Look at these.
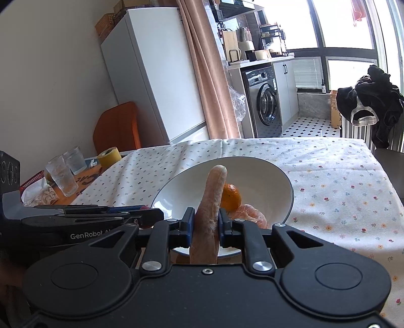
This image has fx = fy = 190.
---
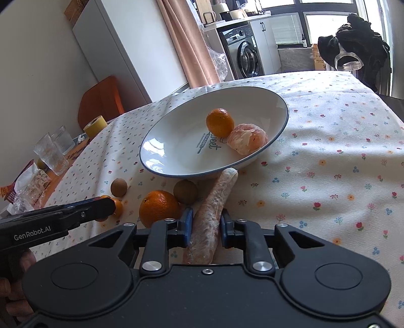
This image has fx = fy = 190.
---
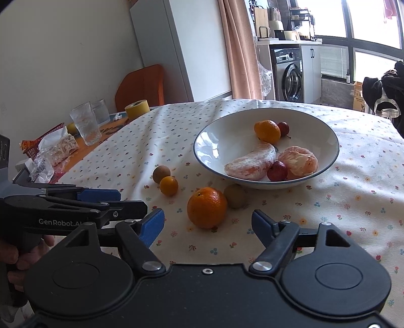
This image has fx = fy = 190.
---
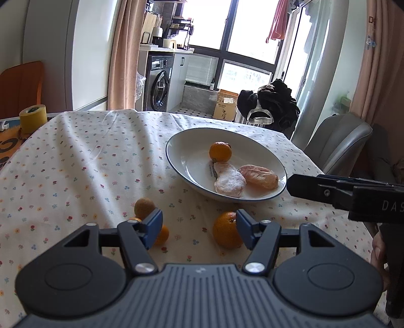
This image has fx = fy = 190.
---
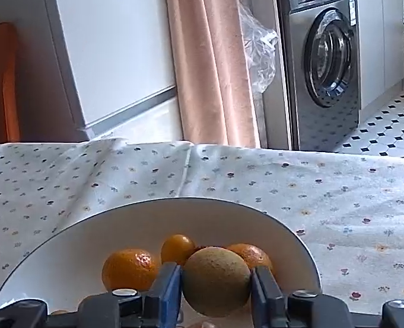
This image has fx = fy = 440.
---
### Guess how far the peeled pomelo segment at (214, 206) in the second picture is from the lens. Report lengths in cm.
Depth: 12.3 centimeters.

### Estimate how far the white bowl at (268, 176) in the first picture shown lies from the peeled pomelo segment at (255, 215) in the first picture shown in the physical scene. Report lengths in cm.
That's roughly 9.2 centimeters.

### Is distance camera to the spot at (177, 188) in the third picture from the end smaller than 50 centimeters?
yes

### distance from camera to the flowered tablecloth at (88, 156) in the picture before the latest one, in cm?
Somewhere near 27.8 centimeters.

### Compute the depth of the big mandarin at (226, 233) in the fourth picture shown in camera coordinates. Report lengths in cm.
The camera is 19.2 centimeters from the big mandarin at (226, 233) in the fourth picture shown.

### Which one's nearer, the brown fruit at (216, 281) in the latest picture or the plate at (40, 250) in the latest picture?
The brown fruit is closest.

